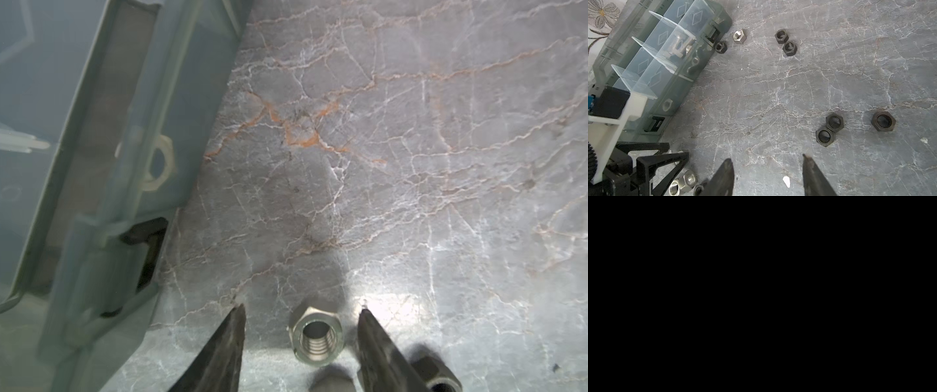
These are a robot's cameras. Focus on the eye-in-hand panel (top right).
How far must the end effector move forward until its tips are level with the pale nut at <689, 177>? I need it in metres. Round it. Return JSON. -> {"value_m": 0.10}
I need to know whether the wing nut at <695, 61> is less than 0.15 m from the hand's fingertips. Return JSON. -> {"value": false}
lateral offset of the pale nut at <689, 177> from the gripper fingers? I need it in metres. Round it. Return JSON. Use signs: + is right. -> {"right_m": -0.12}
Please tell me if, in the camera image, the end effector must shift up or down to be aimed at the pale nut at <689, 177>. Return JSON. -> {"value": "down"}
